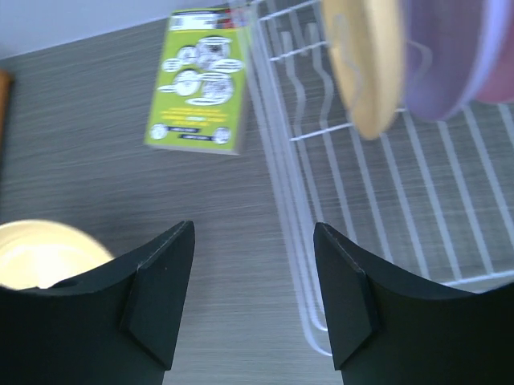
Q1. If the robot grabbed at the view's centre and missed the yellow plate near (43, 253), which way should the next attempt move, right or left?
A1. left

Q2. Would the pale lilac plate near (463, 31) have to move rightward in the picture to reach its centre?
A2. no

